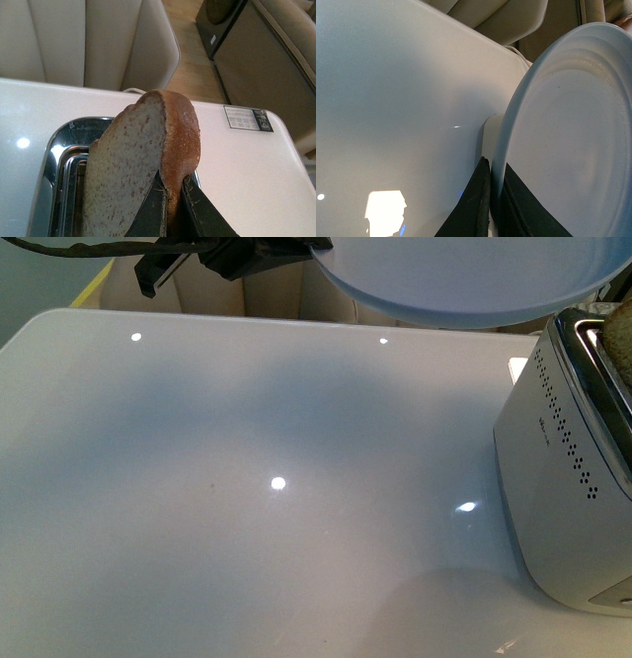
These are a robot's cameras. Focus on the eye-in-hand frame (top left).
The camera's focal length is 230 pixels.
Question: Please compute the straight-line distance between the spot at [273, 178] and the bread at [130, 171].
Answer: ~50 centimeters

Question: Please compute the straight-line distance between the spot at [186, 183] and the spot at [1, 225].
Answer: ~35 centimeters

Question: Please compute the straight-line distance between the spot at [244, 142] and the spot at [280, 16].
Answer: ~116 centimeters

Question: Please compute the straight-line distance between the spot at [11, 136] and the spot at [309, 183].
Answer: ~66 centimeters

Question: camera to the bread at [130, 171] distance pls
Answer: ~12 centimeters

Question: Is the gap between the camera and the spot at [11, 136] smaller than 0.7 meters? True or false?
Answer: true

